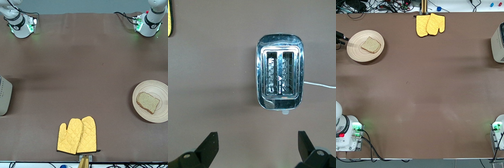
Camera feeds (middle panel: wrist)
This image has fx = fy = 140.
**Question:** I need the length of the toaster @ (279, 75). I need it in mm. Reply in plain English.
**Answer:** A ruler laid along the toaster @ (279, 75) would read about 244 mm.

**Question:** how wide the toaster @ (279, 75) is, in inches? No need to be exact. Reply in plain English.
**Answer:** Side to side, the width of the toaster @ (279, 75) is about 6 in.

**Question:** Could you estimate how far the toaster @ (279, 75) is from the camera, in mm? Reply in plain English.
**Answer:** The z-distance from the camera to the toaster @ (279, 75) is 445 mm.

